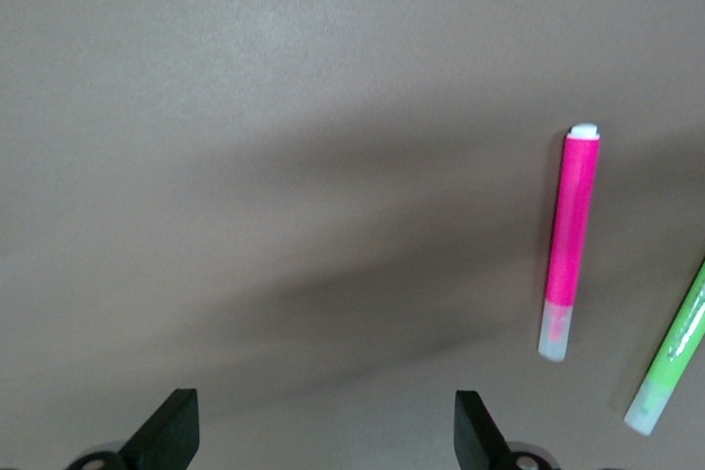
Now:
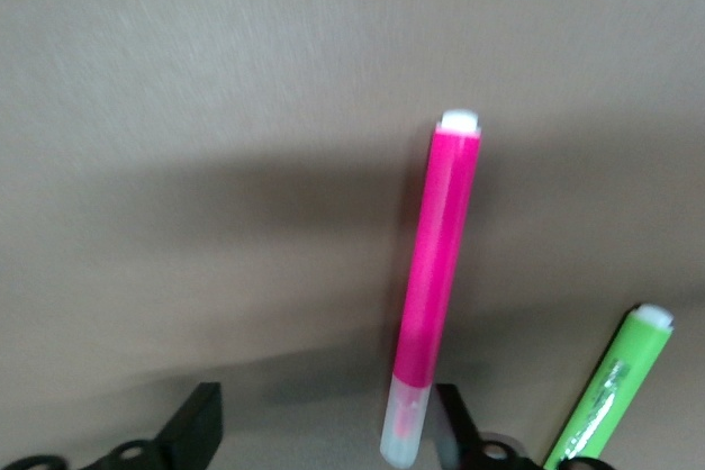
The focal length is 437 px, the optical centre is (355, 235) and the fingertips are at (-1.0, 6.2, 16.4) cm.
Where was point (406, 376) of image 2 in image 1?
[556, 299]
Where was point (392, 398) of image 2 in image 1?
[546, 316]
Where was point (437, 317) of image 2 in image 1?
[577, 259]
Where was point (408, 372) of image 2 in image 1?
[558, 297]
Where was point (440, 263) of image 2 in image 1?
[575, 228]
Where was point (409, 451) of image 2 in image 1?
[561, 350]
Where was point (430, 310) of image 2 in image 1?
[571, 257]
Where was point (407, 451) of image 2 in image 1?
[559, 350]
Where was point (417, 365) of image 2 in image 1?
[564, 292]
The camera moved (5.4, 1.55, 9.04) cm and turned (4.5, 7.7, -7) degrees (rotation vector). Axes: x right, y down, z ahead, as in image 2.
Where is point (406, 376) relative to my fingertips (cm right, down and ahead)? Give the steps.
Match in image 1: (556, 299)
Lens distortion: small
With the camera's turn undone = (556, 299) rotated by (-4.5, -7.7, 7) degrees = (480, 350)
Disparity in x = 480 - 406 = 74 px
Pixels from centre = 480 - 355 = 125 px
Depth = (focal length * move right - pixels from centre * move ahead) / disparity = (437 * 5.4 - 125 * 9.04) / 74 = (2359.8 - 1130) / 74 = 1229.8 / 74 = 16.6 cm
Right of the camera = (x - centre x) * depth / focal length = (406 - 355) * 16.6 / 437 = 1.9 cm
Down from the camera = (y - centre y) * depth / focal length = (376 - 235) * 16.6 / 437 = 5.4 cm
Offset = (right, down, depth) - fingertips = (1.9, 5.4, 16.6) - (-1.0, 6.2, 16.4) = (2.9, -0.8, 0.2) cm
Between the fingers? maybe
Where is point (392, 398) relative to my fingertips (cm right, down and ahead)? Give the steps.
Match in image 1: (546, 316)
Lens distortion: small
With the camera's turn undone = (546, 316) rotated by (-4.5, -7.7, 7) degrees = (470, 366)
Disparity in x = 470 - 392 = 78 px
Pixels from centre = 470 - 355 = 115 px
Depth = (focal length * move right - pixels from centre * move ahead) / disparity = (437 * 5.4 - 115 * 9.04) / 78 = (2359.8 - 1039.6) / 78 = 1320.2 / 78 = 16.9 cm
Right of the camera = (x - centre x) * depth / focal length = (392 - 355) * 16.9 / 437 = 1.4 cm
Down from the camera = (y - centre y) * depth / focal length = (398 - 235) * 16.9 / 437 = 6.3 cm
Offset = (right, down, depth) - fingertips = (1.4, 6.3, 16.9) - (-1.0, 6.2, 16.4) = (2.4, 0.1, 0.5) cm
Between the fingers? maybe
